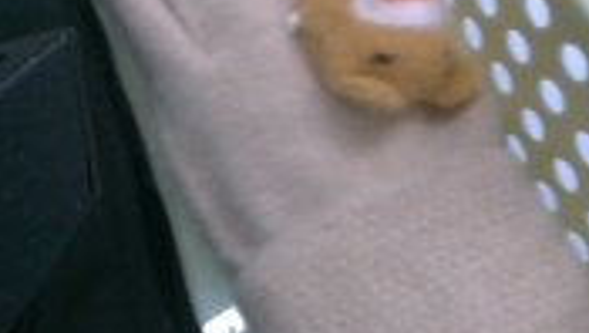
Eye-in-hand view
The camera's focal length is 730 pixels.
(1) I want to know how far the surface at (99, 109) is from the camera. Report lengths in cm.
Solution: 20 cm.
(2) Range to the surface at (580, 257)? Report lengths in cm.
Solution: 17 cm.
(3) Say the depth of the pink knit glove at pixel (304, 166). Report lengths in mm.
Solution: 174 mm.
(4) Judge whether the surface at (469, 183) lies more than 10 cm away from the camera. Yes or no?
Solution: Yes.
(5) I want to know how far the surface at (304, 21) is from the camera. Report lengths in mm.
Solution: 178 mm.
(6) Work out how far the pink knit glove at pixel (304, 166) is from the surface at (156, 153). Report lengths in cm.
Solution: 6 cm.
